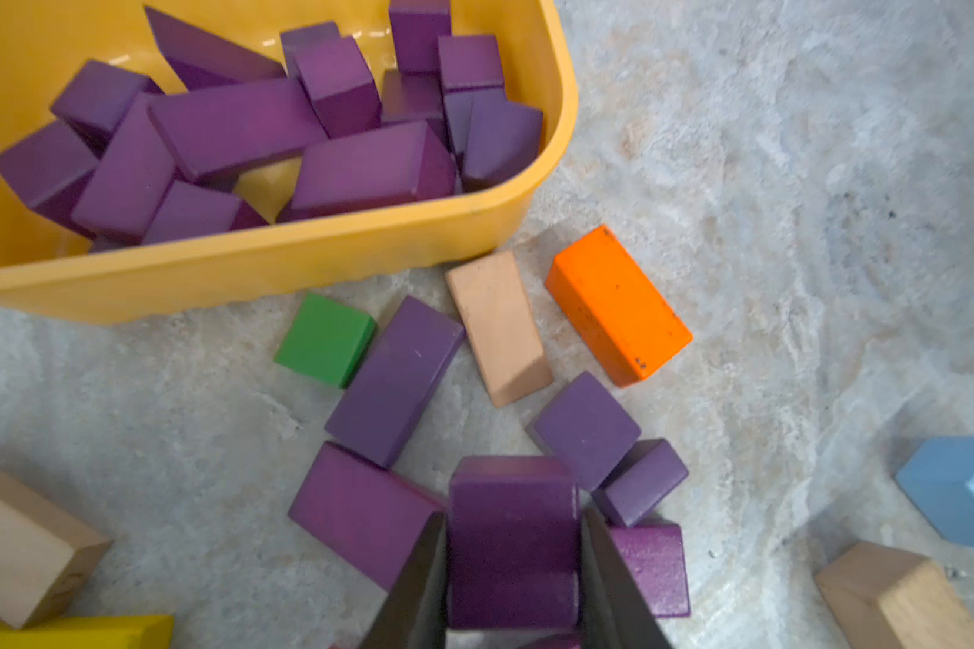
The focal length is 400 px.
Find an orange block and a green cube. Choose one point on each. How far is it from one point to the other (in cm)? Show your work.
Orange block: at (619, 303), depth ≈ 16.2 cm
Green cube: at (325, 341), depth ≈ 16.2 cm
Difference in the image plane ≈ 12.1 cm
Depth difference = 16.2 − 16.2 = 0.0 cm
Distance = √(difference in the image plane² + depth difference²) = √(12.1² + 0.0²) = 12.1 cm
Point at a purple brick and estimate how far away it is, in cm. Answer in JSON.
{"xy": [513, 553], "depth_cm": 8.6}
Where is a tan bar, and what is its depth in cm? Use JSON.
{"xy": [499, 324], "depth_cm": 17.0}
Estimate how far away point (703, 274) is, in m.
0.201
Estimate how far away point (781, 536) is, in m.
0.168
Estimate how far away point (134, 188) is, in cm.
15.6
